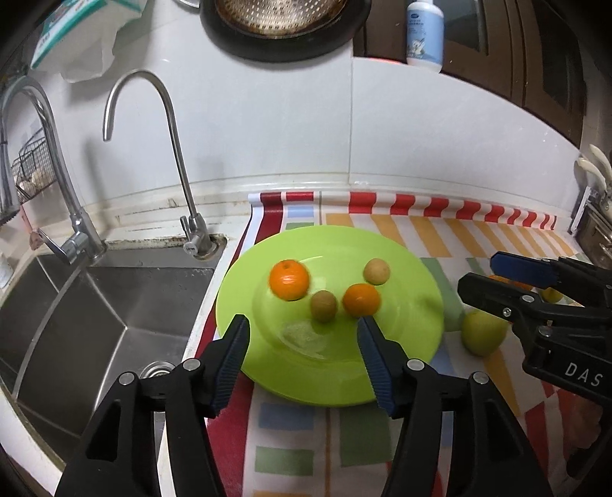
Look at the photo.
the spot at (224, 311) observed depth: 0.205 m
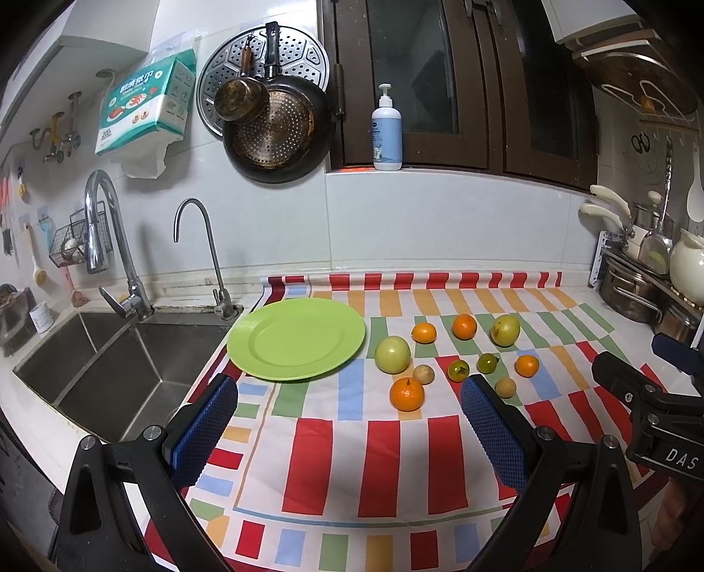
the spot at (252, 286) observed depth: 0.598 m
